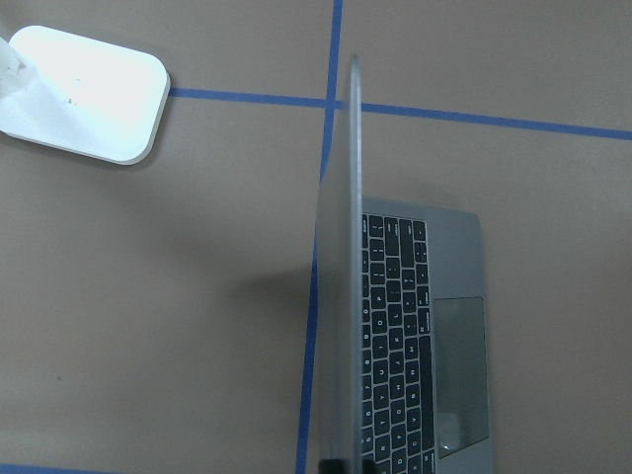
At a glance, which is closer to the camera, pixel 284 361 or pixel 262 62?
pixel 284 361

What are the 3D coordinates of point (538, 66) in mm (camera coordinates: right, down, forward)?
(252, -195, 518)

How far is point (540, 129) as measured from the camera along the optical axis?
0.51 metres

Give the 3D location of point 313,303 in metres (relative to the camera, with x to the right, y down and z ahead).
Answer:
(-0.003, 0.067, 0.472)

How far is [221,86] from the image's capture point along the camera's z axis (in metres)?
0.50

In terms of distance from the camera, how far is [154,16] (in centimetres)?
50.7

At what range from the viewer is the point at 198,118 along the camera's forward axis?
0.49 metres

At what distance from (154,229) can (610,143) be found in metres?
0.51

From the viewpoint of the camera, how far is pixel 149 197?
18.93 inches

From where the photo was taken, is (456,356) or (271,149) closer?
(456,356)

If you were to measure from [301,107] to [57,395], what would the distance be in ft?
1.27

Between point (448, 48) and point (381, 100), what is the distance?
99 mm

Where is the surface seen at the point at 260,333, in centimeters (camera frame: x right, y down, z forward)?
(-5.7, 9.6, 46.7)

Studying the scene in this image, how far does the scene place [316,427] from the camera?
45.8 centimetres

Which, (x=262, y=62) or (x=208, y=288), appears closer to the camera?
(x=208, y=288)

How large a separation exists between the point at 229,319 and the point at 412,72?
13.17 inches

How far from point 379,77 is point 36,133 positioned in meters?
0.37

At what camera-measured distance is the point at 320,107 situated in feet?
1.65

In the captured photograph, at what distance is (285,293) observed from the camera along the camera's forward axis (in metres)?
0.47

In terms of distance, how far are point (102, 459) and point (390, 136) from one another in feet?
1.45

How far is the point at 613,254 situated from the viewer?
49.3 centimetres
